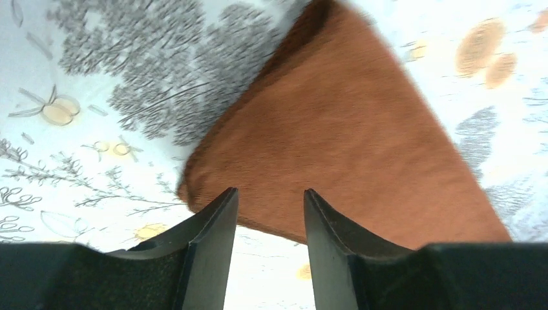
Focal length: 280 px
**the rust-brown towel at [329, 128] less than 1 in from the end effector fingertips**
no

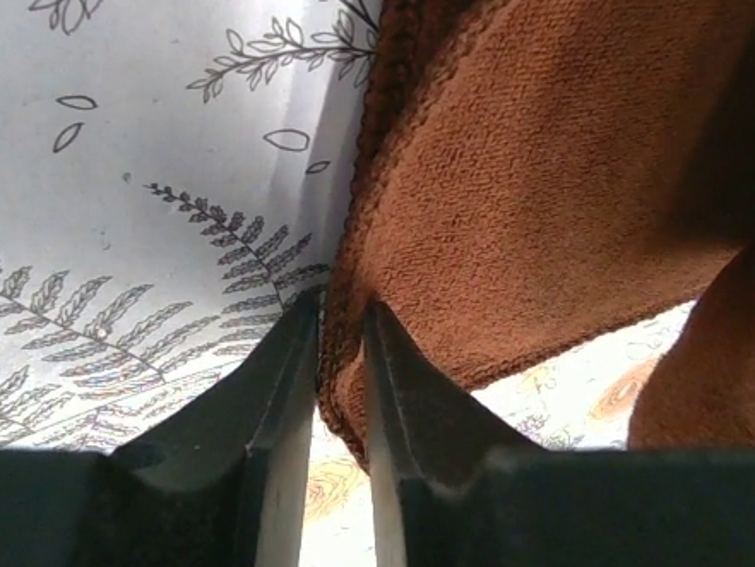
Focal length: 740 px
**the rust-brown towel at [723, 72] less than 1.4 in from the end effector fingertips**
no

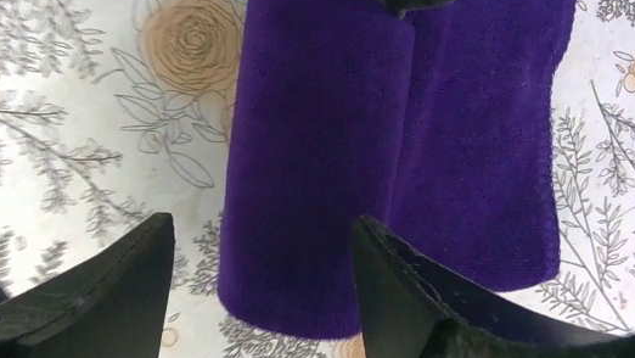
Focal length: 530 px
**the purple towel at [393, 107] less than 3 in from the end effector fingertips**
yes

